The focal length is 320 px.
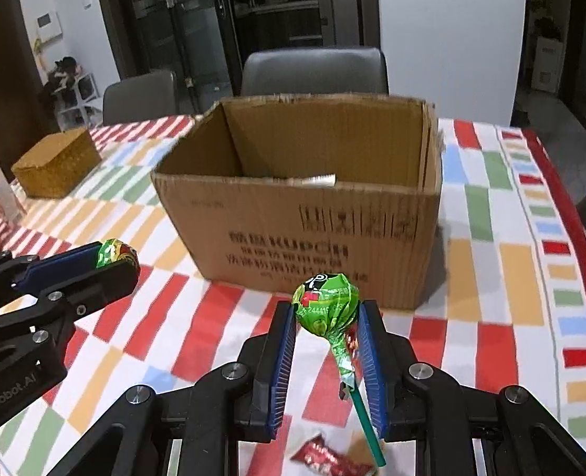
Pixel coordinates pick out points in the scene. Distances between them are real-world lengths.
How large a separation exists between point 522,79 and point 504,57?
2317mm

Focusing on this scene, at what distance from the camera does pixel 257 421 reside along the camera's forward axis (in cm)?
6.6

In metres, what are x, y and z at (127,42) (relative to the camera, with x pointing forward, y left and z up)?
(1.581, 1.087, 1.199)

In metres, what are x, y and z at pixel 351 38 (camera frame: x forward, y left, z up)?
(1.297, -0.253, 0.938)

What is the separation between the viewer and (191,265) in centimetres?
38.9

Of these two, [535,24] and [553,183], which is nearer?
[553,183]

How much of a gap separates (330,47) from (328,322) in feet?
2.537

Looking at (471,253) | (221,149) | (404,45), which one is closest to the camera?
(471,253)

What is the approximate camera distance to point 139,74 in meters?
1.752

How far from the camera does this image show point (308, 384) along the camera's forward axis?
0.263 metres

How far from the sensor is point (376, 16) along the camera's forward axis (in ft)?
3.436

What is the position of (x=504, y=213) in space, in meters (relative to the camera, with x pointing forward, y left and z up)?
(0.360, -0.276, 0.030)

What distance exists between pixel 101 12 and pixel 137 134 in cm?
147.0

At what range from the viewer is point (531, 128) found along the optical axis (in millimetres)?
1874

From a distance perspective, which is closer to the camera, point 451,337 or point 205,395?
point 205,395

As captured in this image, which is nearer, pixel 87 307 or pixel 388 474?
pixel 87 307

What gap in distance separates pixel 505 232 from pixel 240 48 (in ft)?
5.274

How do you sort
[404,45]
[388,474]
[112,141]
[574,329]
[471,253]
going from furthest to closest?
[404,45]
[112,141]
[471,253]
[574,329]
[388,474]

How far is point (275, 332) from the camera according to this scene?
0.097 m

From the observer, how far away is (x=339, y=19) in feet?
4.244

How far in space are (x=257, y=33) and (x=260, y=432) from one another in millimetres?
3818

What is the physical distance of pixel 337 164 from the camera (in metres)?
0.365

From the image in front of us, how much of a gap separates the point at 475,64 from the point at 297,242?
1283mm
